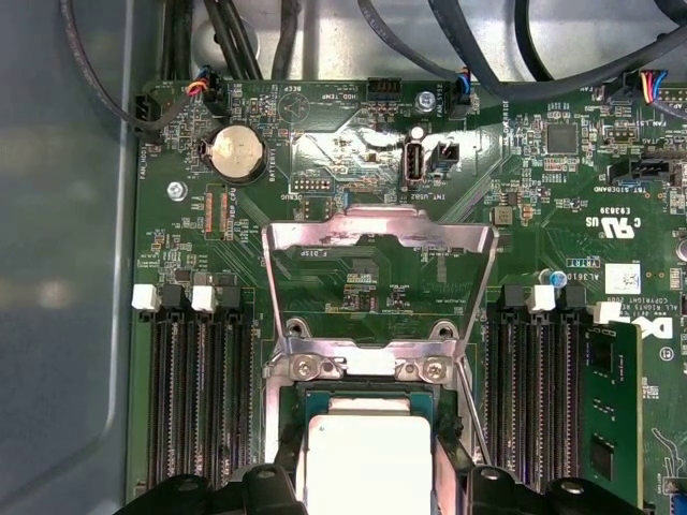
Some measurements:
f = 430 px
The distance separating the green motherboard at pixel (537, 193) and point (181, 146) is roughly 5 in.
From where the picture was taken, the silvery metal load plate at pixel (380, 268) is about 6 in away.
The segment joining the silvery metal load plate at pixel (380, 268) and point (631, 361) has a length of 3 in.
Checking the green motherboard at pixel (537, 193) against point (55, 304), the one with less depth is point (55, 304).
